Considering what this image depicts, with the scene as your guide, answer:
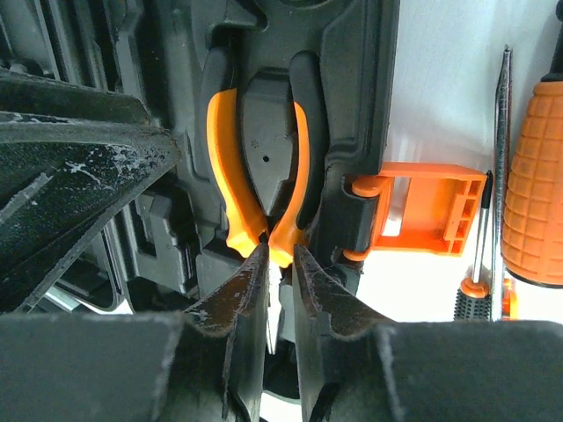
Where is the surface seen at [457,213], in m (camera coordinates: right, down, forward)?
(0.067, 0.001, 0.133)

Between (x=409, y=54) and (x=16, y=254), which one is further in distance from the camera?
(x=409, y=54)

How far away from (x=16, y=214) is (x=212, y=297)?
5.6 centimetres

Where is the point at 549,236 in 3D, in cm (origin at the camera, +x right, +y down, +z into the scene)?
(8.2, 0.8, 10.5)

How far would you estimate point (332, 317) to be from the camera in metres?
0.074

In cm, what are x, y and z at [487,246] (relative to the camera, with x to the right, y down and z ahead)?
(8.2, 1.4, 13.7)

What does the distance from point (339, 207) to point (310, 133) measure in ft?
0.097

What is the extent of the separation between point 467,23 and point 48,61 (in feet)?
0.693

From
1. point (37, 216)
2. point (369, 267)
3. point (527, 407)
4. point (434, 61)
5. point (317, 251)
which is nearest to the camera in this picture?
point (527, 407)

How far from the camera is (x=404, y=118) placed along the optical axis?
0.132m

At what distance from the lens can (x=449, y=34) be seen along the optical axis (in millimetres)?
115

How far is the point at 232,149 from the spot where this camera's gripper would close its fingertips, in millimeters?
49

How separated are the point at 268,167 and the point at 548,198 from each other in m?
0.099

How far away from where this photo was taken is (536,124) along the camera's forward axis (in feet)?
0.337

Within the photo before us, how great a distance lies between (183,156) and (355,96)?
10.7cm

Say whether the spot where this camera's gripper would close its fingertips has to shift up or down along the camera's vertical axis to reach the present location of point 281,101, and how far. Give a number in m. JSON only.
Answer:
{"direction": "up", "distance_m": 0.060}

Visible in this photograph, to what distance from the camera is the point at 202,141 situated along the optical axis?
5.81 inches

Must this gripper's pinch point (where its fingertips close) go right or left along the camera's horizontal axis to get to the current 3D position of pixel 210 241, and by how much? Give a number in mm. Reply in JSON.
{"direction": "left", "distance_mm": 39}

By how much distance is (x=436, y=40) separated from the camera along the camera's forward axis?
0.117 metres

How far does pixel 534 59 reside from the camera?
0.108 metres

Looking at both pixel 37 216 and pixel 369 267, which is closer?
pixel 37 216

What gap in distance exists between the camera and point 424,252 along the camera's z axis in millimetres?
143

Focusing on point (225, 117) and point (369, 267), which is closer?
point (225, 117)

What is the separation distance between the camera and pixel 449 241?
139 millimetres

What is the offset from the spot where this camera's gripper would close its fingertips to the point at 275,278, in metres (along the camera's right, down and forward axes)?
(-0.002, 0.017, 0.025)

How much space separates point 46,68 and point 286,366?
8.78 inches

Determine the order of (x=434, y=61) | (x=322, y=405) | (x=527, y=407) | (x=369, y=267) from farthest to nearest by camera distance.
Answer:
(x=369, y=267)
(x=434, y=61)
(x=322, y=405)
(x=527, y=407)
